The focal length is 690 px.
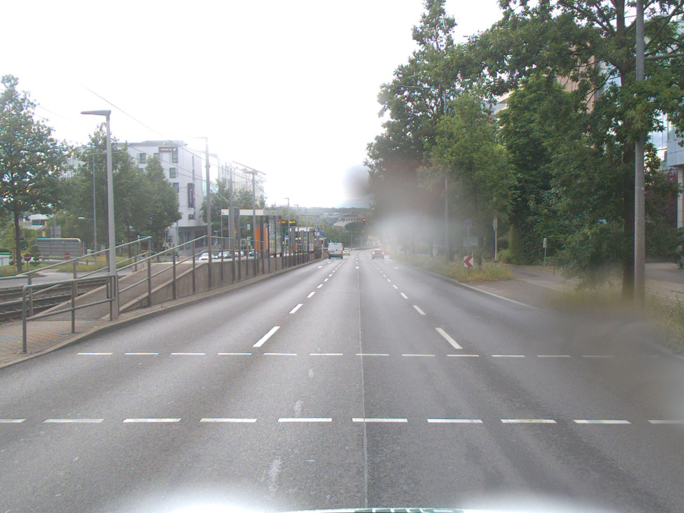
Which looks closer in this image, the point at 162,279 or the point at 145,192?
the point at 162,279

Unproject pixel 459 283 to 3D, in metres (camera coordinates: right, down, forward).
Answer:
(5.63, 1.21, 32.80)

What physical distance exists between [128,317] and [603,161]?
1190 centimetres

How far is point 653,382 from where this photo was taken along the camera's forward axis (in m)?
8.19

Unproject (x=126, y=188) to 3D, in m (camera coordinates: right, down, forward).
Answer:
(-22.42, -6.74, 72.97)

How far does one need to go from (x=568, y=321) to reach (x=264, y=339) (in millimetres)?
7376

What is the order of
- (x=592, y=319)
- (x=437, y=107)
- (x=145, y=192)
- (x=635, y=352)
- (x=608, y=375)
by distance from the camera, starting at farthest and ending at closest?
(x=145, y=192)
(x=437, y=107)
(x=592, y=319)
(x=635, y=352)
(x=608, y=375)

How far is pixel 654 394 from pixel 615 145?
12668mm

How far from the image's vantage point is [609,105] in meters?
16.8

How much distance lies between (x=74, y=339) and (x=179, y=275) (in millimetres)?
9554

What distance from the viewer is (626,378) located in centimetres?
843

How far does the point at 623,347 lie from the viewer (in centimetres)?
1120

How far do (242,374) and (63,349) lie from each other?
370 cm

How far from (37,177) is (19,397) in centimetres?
5061

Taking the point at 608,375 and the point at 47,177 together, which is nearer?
the point at 608,375

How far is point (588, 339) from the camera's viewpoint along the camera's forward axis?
1237 centimetres

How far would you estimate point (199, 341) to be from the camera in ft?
39.0

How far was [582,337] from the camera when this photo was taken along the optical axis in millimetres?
12647

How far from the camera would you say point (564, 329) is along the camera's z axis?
13.8 metres

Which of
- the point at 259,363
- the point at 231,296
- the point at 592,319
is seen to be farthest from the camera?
the point at 231,296

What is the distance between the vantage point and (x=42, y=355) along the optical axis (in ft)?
34.2

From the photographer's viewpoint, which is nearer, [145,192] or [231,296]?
[231,296]

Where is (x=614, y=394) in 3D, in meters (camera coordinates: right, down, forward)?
(3.02, 1.46, 7.54)
